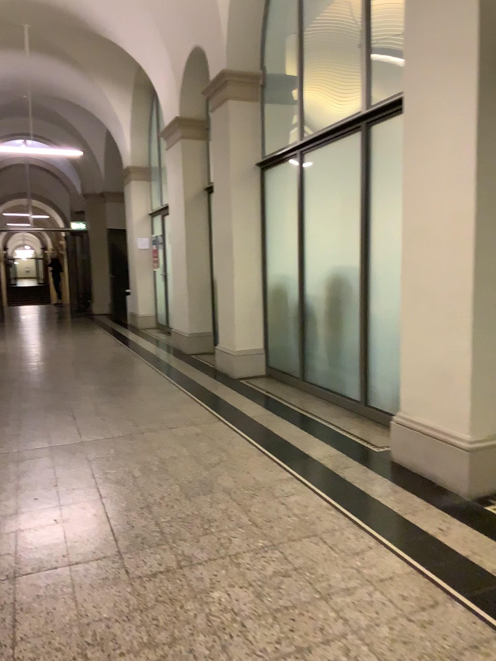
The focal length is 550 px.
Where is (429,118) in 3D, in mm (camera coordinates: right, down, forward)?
(924, -1039, 2785)

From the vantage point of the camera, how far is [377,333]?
12.9 feet

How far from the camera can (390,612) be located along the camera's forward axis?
1823mm

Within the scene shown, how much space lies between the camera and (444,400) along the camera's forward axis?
2.84 m

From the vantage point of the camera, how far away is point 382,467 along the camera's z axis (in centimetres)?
310

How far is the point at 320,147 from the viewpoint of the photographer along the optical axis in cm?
448

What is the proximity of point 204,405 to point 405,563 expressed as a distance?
258cm

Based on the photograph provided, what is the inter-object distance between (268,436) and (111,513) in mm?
1357

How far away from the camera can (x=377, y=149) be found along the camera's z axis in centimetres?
376

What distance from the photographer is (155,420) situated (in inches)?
162

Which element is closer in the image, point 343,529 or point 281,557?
point 281,557

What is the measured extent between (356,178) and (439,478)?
219 cm

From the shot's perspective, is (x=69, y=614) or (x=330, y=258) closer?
(x=69, y=614)

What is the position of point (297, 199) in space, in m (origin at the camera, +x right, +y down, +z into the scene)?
(0.45, -1.11, 4.88)

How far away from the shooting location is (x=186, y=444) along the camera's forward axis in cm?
359

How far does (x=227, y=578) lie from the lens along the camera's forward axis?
2039mm

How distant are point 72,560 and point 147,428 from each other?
1.75m

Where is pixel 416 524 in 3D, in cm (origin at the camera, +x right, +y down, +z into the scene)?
(75, 89, 242)

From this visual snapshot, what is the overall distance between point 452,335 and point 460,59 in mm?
1325

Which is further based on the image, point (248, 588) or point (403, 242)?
point (403, 242)

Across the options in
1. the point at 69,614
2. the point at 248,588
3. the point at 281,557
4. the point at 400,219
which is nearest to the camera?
the point at 69,614

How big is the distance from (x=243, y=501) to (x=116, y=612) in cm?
97

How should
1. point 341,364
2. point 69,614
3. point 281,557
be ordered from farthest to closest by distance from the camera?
point 341,364 > point 281,557 > point 69,614
